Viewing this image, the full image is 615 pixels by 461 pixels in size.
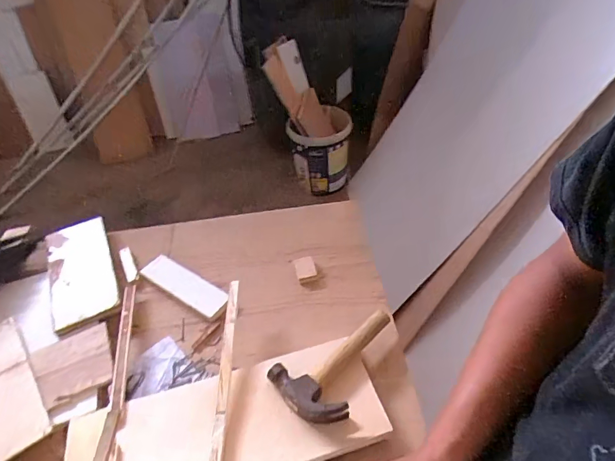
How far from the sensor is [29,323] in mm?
749

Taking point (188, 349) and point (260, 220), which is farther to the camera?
point (260, 220)

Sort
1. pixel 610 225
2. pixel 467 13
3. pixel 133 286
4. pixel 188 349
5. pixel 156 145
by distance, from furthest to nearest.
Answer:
pixel 156 145 → pixel 467 13 → pixel 133 286 → pixel 188 349 → pixel 610 225

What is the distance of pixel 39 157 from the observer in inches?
93.79

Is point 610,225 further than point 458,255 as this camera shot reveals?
No

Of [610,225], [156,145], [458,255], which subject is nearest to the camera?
[610,225]

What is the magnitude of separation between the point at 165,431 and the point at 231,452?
10.2cm

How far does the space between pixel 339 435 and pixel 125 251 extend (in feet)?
1.88

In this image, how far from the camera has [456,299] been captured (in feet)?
4.38

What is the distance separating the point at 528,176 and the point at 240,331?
37.15 inches

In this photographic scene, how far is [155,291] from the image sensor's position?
0.81m

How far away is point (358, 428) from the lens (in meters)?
0.58

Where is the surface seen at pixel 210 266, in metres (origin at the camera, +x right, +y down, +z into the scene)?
(-0.199, 0.074, 0.850)

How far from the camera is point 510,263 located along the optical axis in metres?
1.28

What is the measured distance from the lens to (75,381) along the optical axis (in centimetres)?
67.0

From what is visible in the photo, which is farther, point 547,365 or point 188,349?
point 188,349

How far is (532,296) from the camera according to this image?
16.69 inches

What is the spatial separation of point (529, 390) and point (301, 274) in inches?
18.62

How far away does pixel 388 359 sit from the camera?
2.254 ft

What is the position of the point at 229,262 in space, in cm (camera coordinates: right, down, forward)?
(-16.2, 6.6, 85.3)

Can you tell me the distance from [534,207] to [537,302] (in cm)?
90.3

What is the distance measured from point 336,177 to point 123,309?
59.48 inches

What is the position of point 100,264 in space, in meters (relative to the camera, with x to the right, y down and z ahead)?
(-0.415, 0.068, 0.828)
